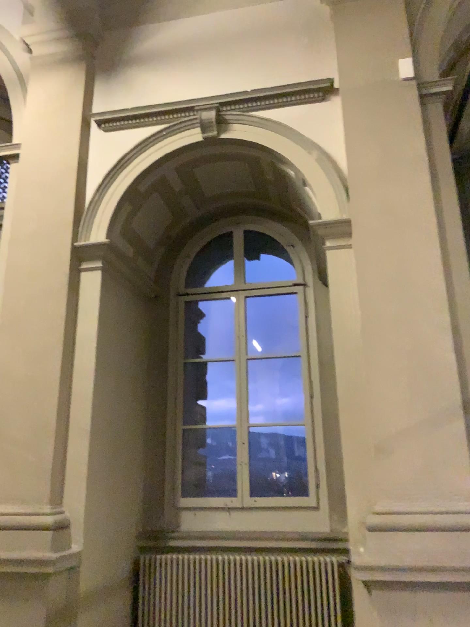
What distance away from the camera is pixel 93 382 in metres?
3.79

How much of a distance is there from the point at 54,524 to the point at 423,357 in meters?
2.55

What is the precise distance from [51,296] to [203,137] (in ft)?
5.65

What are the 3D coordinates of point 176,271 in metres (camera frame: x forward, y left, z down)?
(4.97, 0.55, -0.33)

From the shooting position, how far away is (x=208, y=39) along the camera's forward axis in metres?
4.53

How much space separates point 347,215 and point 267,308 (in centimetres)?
145

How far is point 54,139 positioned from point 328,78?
2305 mm

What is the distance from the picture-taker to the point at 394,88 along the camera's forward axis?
3.84 meters

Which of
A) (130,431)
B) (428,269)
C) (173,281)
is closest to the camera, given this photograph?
(428,269)

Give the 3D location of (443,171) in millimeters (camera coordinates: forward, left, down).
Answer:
(3674, -1470, -951)

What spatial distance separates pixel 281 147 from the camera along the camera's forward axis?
158 inches

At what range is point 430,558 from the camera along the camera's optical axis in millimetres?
2789

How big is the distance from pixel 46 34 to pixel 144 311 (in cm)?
264

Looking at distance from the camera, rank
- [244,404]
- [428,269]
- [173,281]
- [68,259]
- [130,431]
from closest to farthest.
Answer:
[428,269] → [68,259] → [130,431] → [244,404] → [173,281]

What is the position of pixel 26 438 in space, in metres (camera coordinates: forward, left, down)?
(3.63, 1.44, 0.91)

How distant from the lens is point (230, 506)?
174 inches

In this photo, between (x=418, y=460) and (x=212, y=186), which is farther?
(x=212, y=186)

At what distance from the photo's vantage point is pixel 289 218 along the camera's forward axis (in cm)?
486

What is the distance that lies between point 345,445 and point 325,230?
1.60 m

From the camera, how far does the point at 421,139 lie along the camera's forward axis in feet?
12.1

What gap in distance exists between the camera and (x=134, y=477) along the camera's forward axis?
4.36m

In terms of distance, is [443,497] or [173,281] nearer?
[443,497]

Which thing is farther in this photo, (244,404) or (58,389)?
(244,404)
